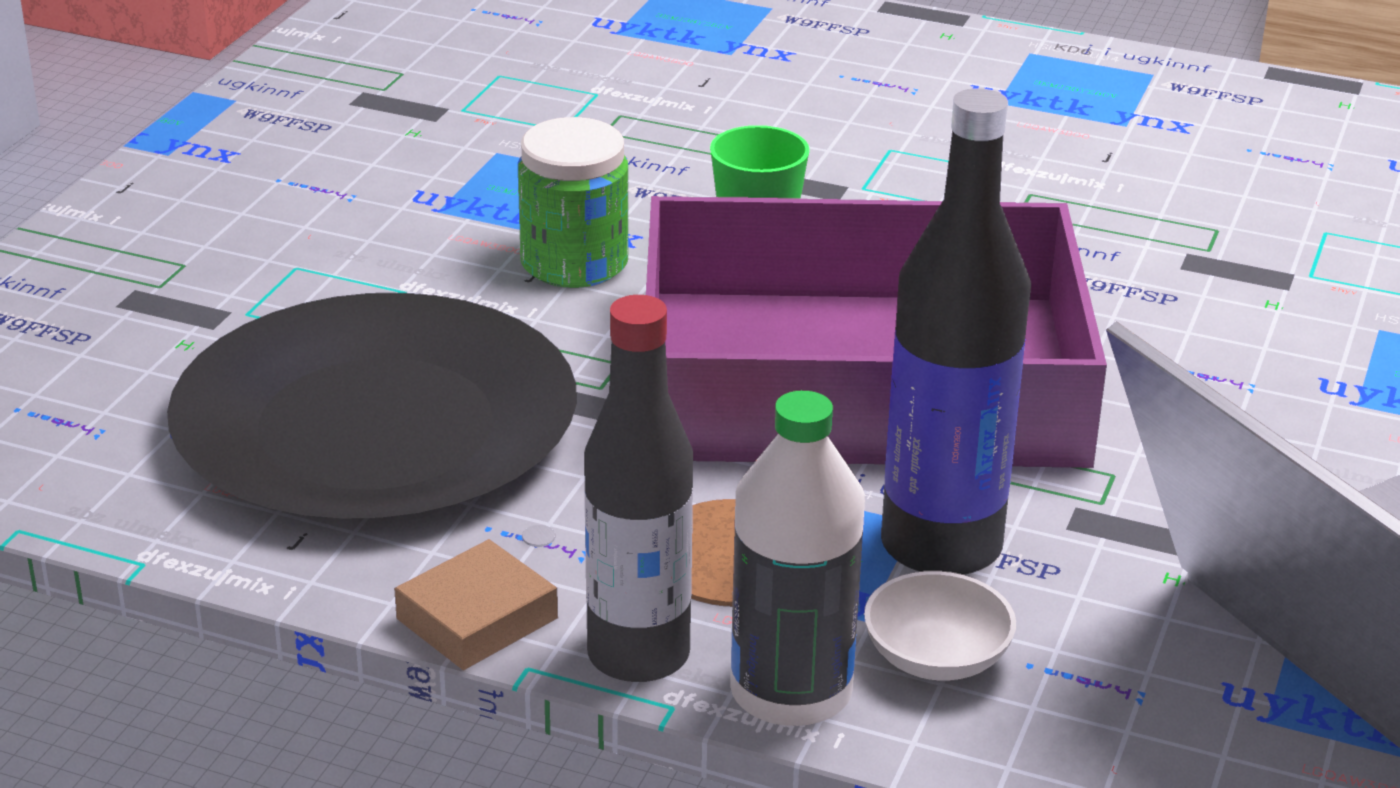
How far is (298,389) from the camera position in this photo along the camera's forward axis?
62.61 inches

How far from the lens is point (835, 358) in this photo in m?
1.49

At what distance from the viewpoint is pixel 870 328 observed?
5.468ft

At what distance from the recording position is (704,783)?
2.29 metres

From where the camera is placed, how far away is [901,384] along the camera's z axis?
4.545 feet

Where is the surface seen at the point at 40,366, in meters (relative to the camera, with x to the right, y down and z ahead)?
(-0.450, -0.019, 1.617)

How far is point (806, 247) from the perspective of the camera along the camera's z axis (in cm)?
168.0

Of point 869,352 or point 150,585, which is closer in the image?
point 150,585

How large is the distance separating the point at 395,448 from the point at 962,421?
1.263ft

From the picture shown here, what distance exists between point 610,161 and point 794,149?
5.86 inches

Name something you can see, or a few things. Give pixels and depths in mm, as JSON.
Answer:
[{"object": "coin", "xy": [538, 535], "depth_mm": 1462}, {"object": "box", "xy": [476, 604], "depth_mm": 1369}]

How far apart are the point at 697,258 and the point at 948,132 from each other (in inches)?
13.19

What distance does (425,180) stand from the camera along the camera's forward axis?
1845mm

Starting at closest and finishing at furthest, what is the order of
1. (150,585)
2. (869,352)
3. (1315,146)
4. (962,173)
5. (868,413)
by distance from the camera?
(962,173)
(150,585)
(868,413)
(869,352)
(1315,146)

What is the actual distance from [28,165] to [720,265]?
1900 millimetres

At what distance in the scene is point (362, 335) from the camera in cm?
163.6

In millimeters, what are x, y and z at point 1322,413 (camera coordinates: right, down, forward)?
(418, 13, 1590)

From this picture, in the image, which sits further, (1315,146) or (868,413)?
(1315,146)
